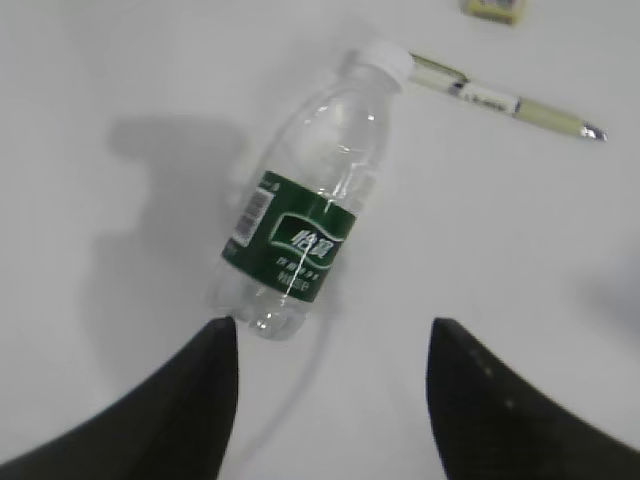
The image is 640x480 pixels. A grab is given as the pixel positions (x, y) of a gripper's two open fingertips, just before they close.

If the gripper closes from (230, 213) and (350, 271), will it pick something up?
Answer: Yes

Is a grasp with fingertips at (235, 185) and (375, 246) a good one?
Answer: Yes

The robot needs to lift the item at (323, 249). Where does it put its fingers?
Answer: [[229, 212], [355, 266]]

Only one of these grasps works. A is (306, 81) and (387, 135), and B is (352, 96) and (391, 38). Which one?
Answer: B

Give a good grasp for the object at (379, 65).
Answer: [[366, 104], [404, 47]]

